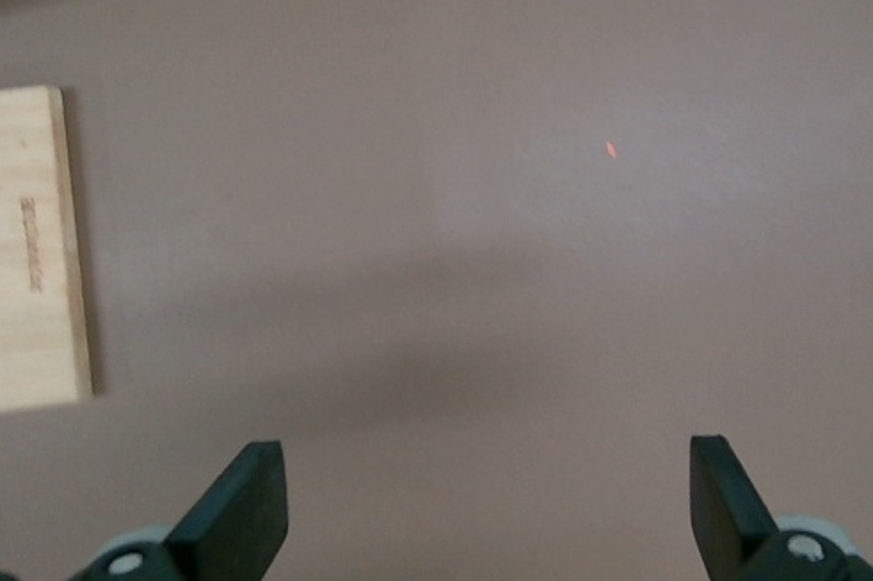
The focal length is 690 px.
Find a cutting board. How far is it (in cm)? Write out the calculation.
Position in the image: (22, 290)
Edges: (25, 89), (25, 407)
Apparent size = 407 − 89 = 318 px
Real size ≈ 23.7 cm
Depth = focal length × real size / apparent size = 690 × 23.7 / 318 = 51.4 cm
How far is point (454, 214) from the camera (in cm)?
51.9
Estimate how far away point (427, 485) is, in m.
0.512
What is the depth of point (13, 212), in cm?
50.6
